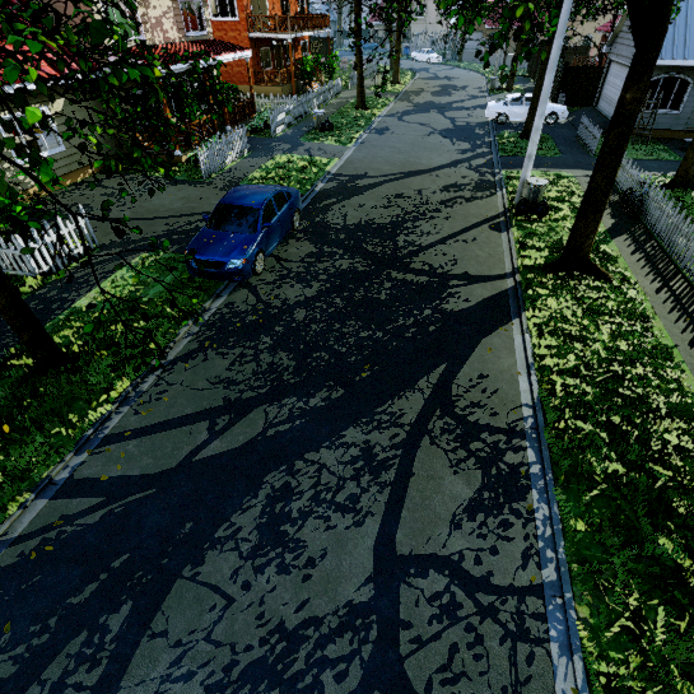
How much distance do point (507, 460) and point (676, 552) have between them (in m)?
2.21

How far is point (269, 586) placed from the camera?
494 centimetres

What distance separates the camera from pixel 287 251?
11473mm

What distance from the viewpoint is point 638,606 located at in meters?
4.61

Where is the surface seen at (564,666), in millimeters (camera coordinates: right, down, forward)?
(2270, 3313, 4246)

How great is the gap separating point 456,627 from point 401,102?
32556mm

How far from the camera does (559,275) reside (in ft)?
32.8

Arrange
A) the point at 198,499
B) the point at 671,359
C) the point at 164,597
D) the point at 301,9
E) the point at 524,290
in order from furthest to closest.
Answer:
the point at 301,9, the point at 524,290, the point at 671,359, the point at 198,499, the point at 164,597

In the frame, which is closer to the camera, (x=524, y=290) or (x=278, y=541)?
(x=278, y=541)

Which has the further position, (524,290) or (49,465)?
(524,290)

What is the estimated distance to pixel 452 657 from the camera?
435cm

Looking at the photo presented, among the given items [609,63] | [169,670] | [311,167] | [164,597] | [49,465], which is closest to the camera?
[169,670]

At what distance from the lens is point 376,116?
1004 inches

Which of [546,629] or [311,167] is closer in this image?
[546,629]

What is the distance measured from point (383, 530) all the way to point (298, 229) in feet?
31.5

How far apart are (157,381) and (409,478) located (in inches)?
192

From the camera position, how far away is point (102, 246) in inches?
456

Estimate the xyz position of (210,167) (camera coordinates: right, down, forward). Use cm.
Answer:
(-534, -710, 1608)

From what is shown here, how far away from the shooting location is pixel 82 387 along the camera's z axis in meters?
7.49

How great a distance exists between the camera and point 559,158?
17.7 metres

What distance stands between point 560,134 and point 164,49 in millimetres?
22712

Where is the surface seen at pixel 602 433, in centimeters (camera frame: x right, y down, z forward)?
(403, 135, 629)

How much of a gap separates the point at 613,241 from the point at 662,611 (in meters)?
10.0
